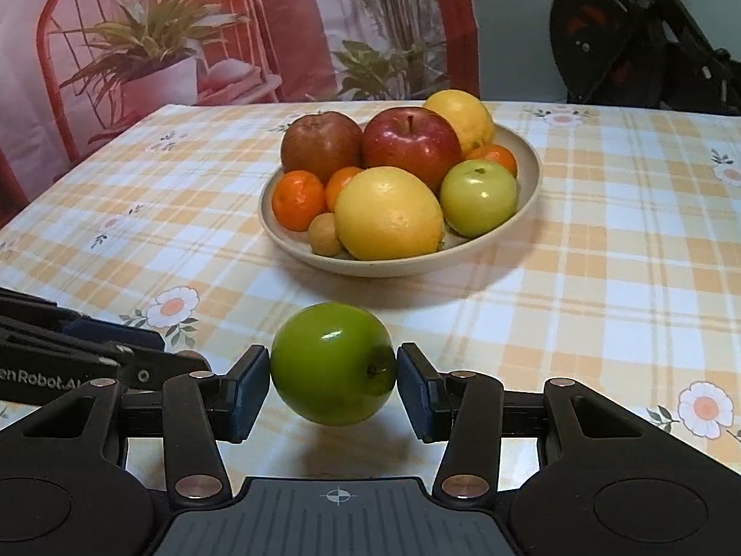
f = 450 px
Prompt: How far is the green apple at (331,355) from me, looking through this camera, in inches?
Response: 5.1 inches.

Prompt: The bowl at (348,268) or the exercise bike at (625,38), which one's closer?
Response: The bowl.

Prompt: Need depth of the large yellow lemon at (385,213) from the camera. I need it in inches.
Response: 9.3 inches.

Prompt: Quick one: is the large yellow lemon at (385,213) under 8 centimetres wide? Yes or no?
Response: Yes.

